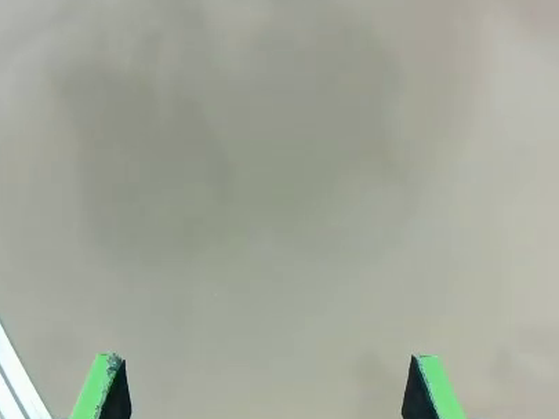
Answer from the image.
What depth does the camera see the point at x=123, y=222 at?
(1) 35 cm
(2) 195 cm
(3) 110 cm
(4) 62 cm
1
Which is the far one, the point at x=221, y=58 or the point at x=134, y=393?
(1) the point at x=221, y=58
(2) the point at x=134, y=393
1
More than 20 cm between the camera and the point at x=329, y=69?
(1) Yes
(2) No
1
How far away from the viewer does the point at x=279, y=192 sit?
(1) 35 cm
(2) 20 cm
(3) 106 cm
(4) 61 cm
1
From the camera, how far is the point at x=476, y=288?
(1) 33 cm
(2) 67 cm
1
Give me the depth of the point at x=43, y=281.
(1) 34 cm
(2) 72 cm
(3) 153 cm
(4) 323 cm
1
